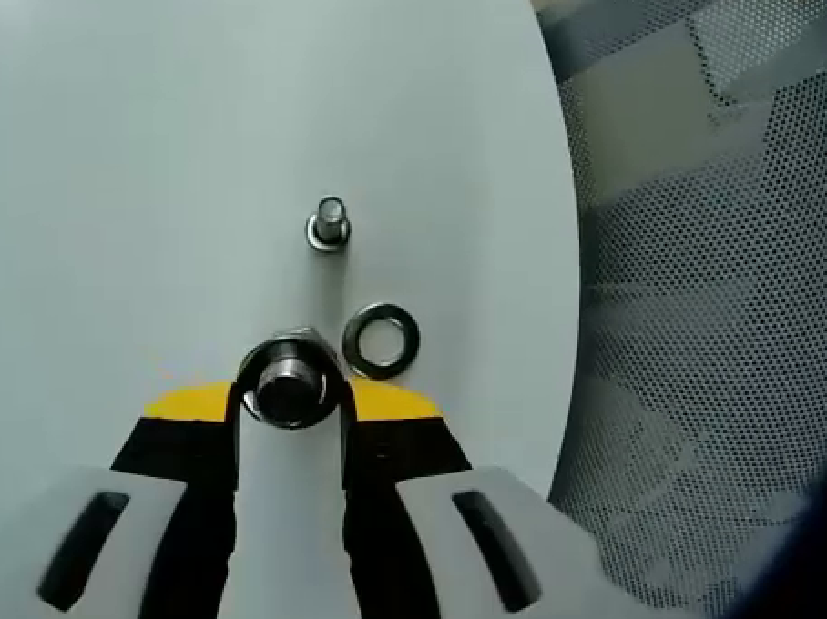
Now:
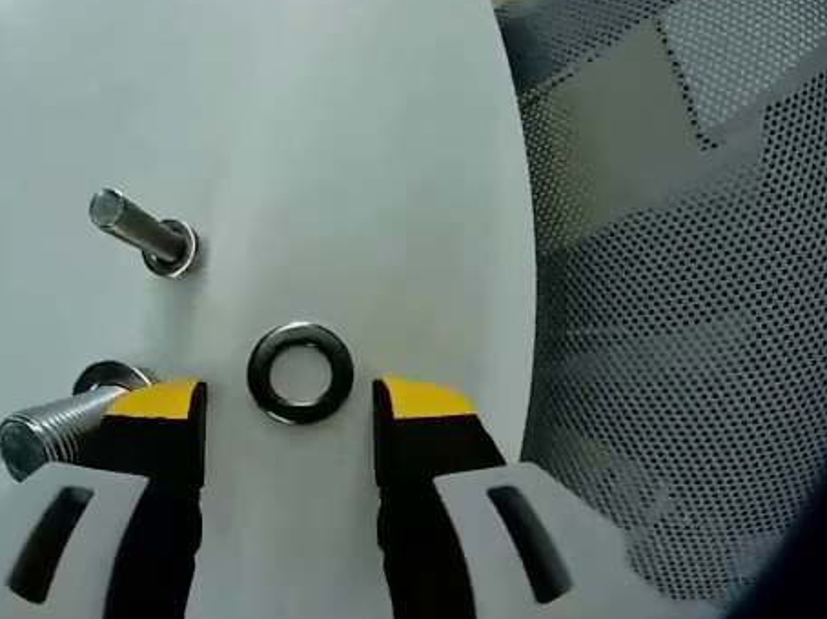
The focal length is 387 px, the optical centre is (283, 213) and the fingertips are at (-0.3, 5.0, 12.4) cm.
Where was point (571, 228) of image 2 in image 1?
[600, 188]
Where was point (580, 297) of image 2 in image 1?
[609, 252]
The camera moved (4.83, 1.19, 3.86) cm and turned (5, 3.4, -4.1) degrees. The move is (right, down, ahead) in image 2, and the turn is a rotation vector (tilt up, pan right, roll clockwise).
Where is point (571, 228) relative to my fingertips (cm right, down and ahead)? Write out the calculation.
Same point in image 1: (600, 188)
Lens distortion: too large to triangulate
Depth by eye ~ 15.0 cm
Right of the camera ~ 14.0 cm
Down from the camera ~ 0.7 cm
Offset = (right, down, depth) - fingertips = (14.0, 0.7, 15.0) - (-0.3, 5.0, 12.4) = (14.3, -4.3, 2.6) cm
Is that point where the fingertips would close? no
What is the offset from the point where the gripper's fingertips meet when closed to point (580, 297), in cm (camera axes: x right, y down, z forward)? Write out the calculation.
Same point in image 1: (609, 252)
Lens distortion: too large to triangulate
Depth by eye ~ 13.9 cm
Right of the camera ~ 14.0 cm
Down from the camera ~ 3.9 cm
Offset = (right, down, depth) - fingertips = (14.0, 3.9, 13.9) - (-0.3, 5.0, 12.4) = (14.3, -1.1, 1.5) cm
Is that point where the fingertips would close? no
